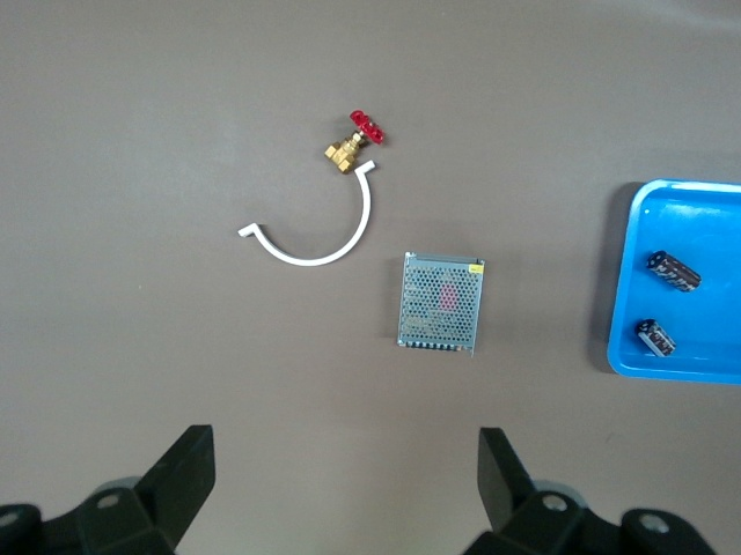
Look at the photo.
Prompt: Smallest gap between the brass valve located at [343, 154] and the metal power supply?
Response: 131 mm

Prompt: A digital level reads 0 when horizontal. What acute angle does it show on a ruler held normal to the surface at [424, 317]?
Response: 87°

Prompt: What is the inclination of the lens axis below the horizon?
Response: 81°

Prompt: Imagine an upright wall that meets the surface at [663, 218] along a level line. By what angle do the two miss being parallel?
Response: 90°

